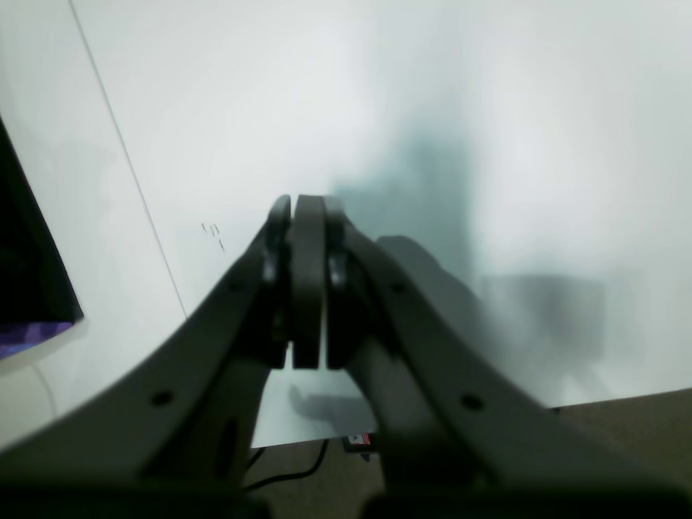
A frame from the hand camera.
<question>Can you see whether the spot at pixel [91, 312] or the spot at pixel [277, 23] is farther from the camera?</question>
<answer>The spot at pixel [91, 312].</answer>
<question>If I'm looking through this camera, how far away is the spot at pixel [123, 240]?</question>
<answer>217 mm.</answer>
<question>Depth of the spot at pixel [572, 206] from the viewer?</question>
<answer>168 mm.</answer>
<question>Okay, the spot at pixel [490, 29] versus the spot at pixel [27, 53]: which one's closer to the camera?</question>
<answer>The spot at pixel [490, 29].</answer>
<question>Range to the spot at pixel [527, 280]?</question>
<answer>177 mm.</answer>
<question>If I drew a straight line from the spot at pixel [27, 53] to the spot at pixel [91, 312], how long would it be?</question>
<answer>154 mm.</answer>
